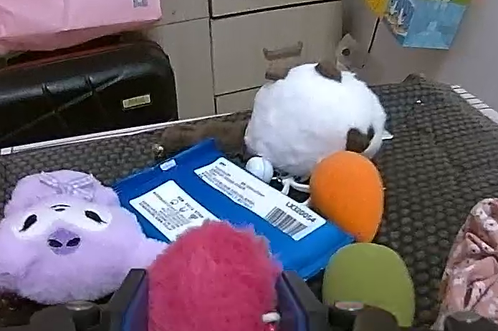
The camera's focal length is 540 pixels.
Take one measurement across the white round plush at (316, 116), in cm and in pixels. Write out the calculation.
Real size ≈ 8.8 cm
Edges: (244, 140), (378, 97)
Apparent size = √((378 - 244)² + (140 - 97)²) = 141 px
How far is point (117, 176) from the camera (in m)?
0.35
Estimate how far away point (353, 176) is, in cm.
28.0
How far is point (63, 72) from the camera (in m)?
0.87
